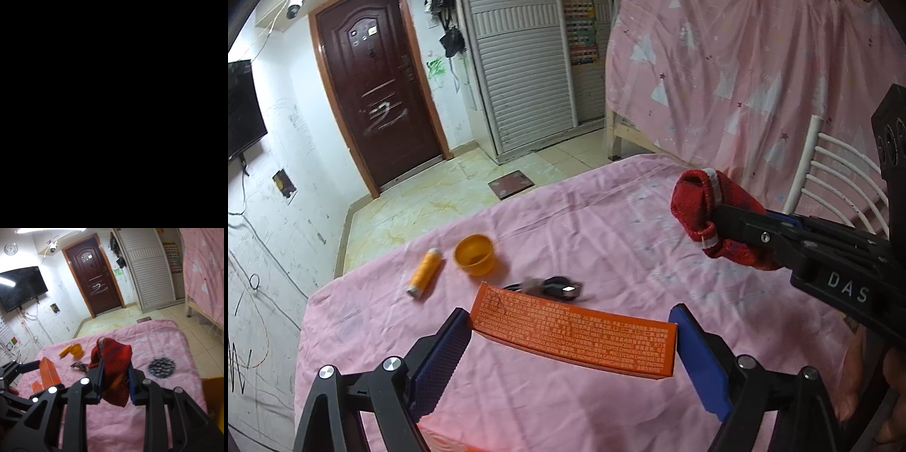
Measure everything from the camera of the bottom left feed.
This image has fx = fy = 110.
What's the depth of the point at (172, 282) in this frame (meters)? approx. 1.569 meters
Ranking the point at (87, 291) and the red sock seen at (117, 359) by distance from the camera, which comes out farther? the point at (87, 291)
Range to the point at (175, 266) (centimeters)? approx. 140.6 centimeters
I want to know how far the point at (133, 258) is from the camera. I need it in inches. approx. 54.5 inches
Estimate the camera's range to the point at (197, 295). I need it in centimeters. approx. 95.6 centimeters
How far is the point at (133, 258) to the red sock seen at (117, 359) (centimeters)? approx. 193.0 centimeters
